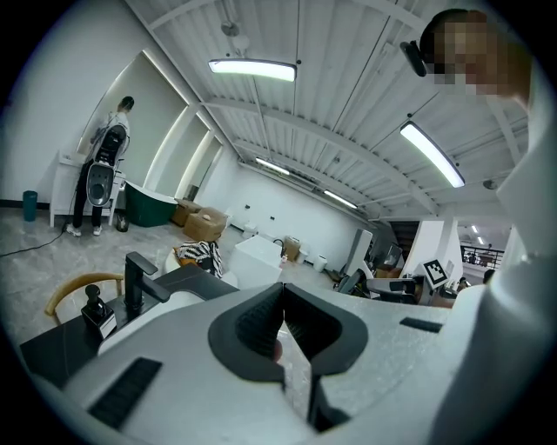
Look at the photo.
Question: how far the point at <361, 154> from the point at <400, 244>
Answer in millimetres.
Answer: 3929 mm.

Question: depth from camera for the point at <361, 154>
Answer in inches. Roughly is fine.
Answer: 73 in.

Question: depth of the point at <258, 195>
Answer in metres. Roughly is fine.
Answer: 4.84 m.

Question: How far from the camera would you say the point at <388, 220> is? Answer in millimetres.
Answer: 3656 mm.

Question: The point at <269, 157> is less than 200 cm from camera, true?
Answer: No.

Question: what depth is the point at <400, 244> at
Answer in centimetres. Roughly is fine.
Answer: 363 cm.

